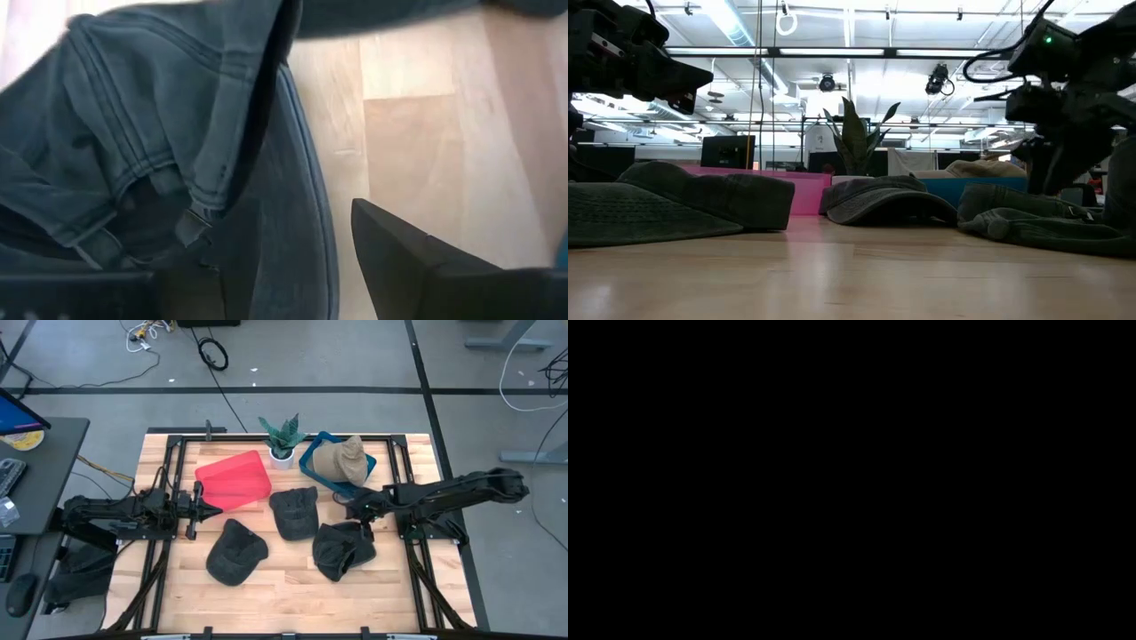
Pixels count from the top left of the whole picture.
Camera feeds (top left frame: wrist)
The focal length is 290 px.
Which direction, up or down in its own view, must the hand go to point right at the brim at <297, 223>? Down.
